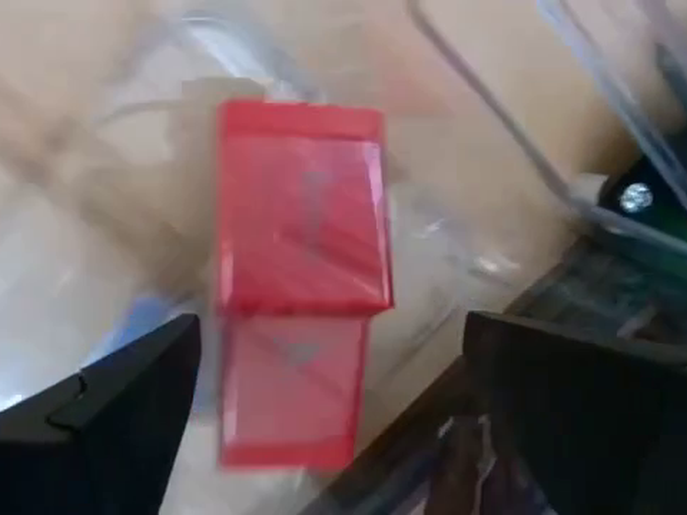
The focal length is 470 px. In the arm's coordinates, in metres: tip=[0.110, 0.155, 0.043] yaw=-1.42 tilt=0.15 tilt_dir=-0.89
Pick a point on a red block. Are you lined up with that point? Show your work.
Red block: at (304, 208)
Where the gripper would land: (323, 301)
Offset right in the image ~ -0.004 m
Offset up in the image ~ 0.025 m
Image right, in the arm's axes = (cos(yaw), sin(yaw)) = (cos(-1.42), sin(-1.42)) = (0.150, -0.989)
Image up, in the arm's axes = (-sin(yaw), cos(yaw)) = (0.989, 0.150)
Move = offset right * image right + offset up * image up = -0.004 * (0.150, -0.989) + 0.025 * (0.989, 0.150) = (0.024, 0.008) m
Goal = tip + move = (0.110, 0.155) + (0.024, 0.008) = (0.134, 0.163) m
Length of the move = sqrt(0.024**2 + 0.008**2) = 0.025 m
Lined up (within 0.02 m)? 0.025 >= 0.02, so no
